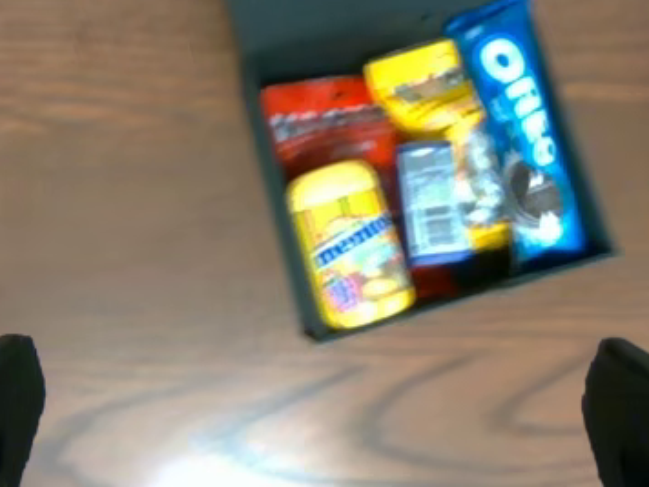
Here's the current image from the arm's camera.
Question: With respect to the gripper, is the yellow-lidded tub near (350, 248) located on the left or on the right? Use a full sentence.
Answer: The lateral correction needed for the yellow-lidded tub near (350, 248) is to the right.

Question: Tell me the distance between the camera and the yellow-lidded tub near (350, 248). Use a full sentence.
Answer: From the lens, the yellow-lidded tub near (350, 248) is about 0.337 m away.

